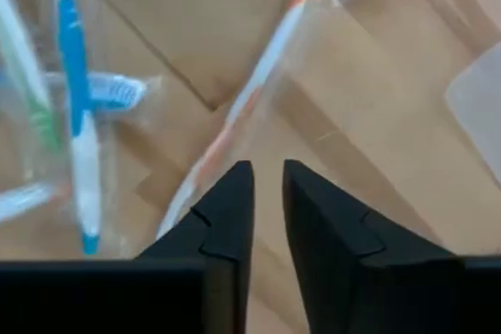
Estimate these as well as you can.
If the image were flipped only top to bottom, which side of the blue-accented toothbrush at (71, 57) would the orange-accented toothbrush at (240, 106) be on, left or right? Answer: Right
Sweeping a vertical line from the image's left edge toward its right, would it reach the blue-accented toothbrush at (71, 57) before the orange-accented toothbrush at (240, 106)? Answer: Yes
